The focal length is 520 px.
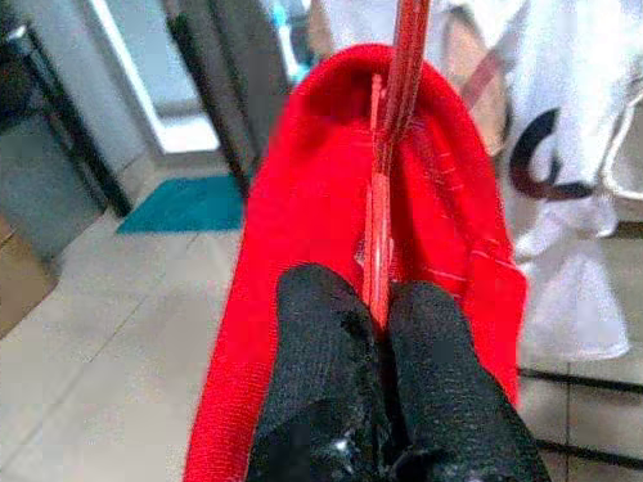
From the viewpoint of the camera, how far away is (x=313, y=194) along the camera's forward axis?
5.72 inches

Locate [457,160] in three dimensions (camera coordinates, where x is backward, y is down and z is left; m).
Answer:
(-0.140, -0.022, -0.037)

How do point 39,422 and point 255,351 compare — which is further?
point 39,422

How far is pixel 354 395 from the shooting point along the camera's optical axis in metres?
0.06

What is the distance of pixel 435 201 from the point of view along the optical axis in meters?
0.14

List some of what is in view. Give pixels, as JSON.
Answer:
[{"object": "red hanger", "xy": [407, 94]}]

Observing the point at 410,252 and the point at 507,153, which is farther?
the point at 507,153

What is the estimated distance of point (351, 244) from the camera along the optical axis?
0.13 m

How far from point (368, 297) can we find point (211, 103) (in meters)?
0.68

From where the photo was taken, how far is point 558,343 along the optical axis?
0.66 meters

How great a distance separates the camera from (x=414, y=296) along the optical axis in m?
0.09

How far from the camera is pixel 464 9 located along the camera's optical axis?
40.6 cm

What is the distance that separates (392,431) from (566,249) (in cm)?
52.4

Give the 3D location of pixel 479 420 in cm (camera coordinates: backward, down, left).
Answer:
(-5.9, 2.1, -1.8)

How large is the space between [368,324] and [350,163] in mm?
78

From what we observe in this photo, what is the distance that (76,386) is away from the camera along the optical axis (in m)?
1.17

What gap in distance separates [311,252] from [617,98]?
1.255 ft

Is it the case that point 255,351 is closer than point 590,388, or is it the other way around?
point 255,351
